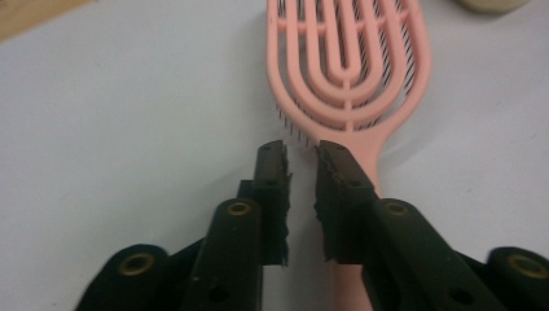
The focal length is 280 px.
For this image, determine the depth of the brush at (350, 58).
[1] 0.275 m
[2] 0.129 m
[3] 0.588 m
2
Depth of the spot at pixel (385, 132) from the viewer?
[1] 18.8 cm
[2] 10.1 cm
2
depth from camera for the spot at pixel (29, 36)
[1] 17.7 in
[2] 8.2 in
2
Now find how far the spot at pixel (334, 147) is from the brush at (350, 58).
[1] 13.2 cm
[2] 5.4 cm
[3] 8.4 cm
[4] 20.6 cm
2
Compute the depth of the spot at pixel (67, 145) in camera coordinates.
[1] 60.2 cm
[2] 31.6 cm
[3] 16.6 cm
3
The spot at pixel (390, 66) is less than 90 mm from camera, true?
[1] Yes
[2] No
2
